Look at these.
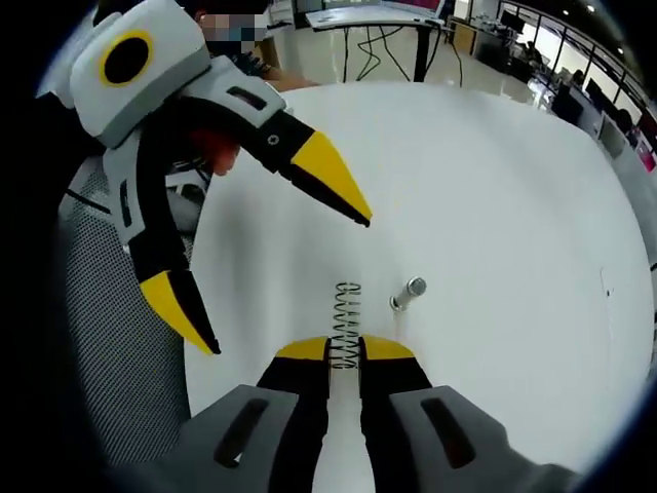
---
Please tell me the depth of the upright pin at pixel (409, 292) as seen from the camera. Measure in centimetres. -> 11.9
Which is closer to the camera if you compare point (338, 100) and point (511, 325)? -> point (511, 325)
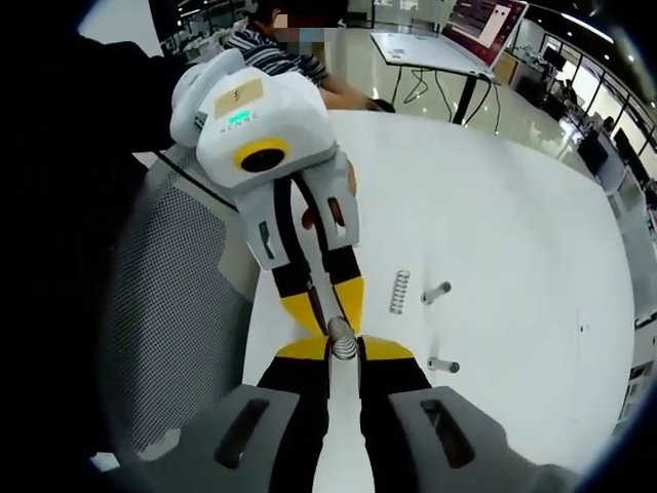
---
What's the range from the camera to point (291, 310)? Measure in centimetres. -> 15.1
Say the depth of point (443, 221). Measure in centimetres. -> 29.3
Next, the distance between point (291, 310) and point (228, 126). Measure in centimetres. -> 12.5
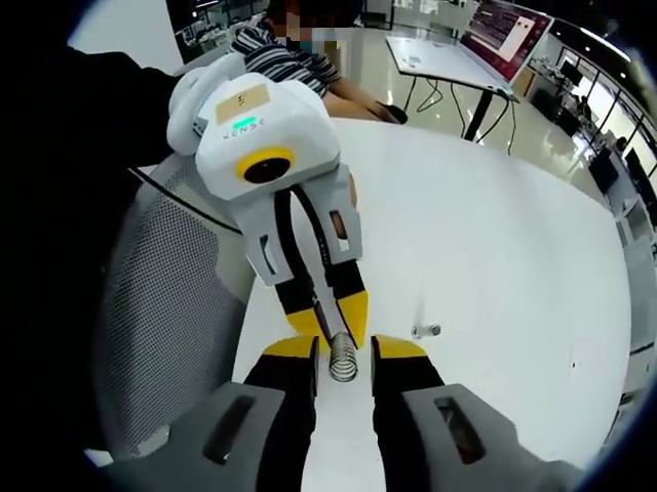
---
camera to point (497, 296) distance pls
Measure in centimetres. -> 24.3
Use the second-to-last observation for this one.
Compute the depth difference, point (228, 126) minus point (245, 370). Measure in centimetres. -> -14.2
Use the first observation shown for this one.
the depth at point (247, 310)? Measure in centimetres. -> 17.8
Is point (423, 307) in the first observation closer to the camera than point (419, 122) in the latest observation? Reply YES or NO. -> YES
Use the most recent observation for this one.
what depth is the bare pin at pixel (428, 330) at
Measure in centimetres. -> 19.5
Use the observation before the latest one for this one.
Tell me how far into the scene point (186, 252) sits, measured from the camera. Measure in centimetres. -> 20.0
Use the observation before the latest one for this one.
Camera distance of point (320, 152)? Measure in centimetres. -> 11.1
